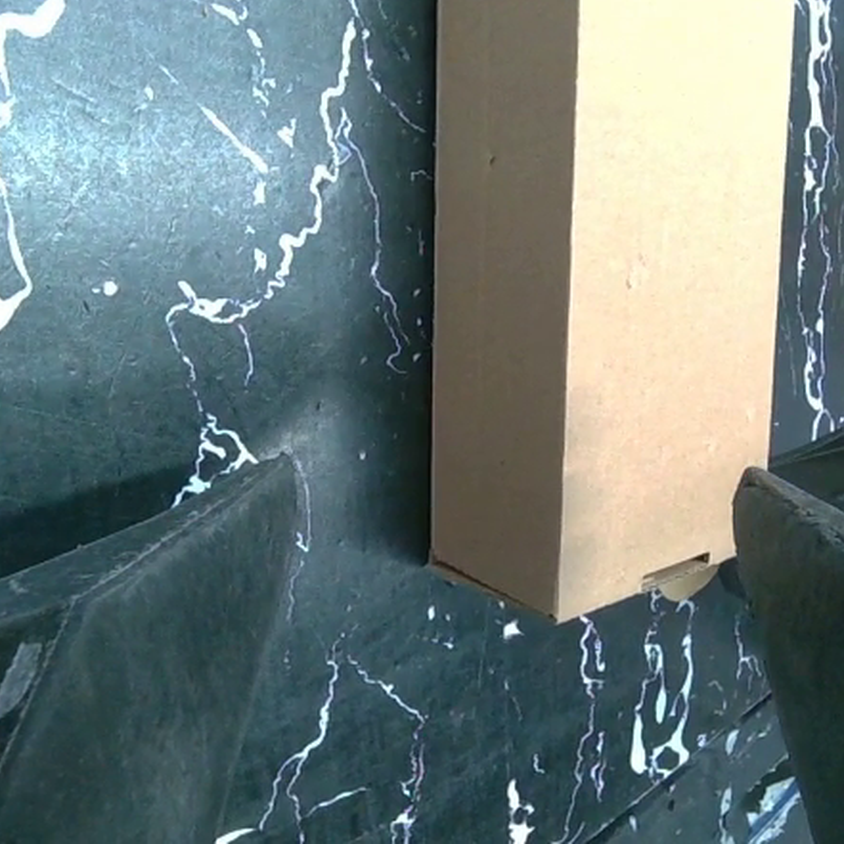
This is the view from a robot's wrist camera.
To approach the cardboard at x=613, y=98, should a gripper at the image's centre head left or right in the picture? right
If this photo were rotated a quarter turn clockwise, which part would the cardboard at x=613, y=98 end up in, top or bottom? bottom
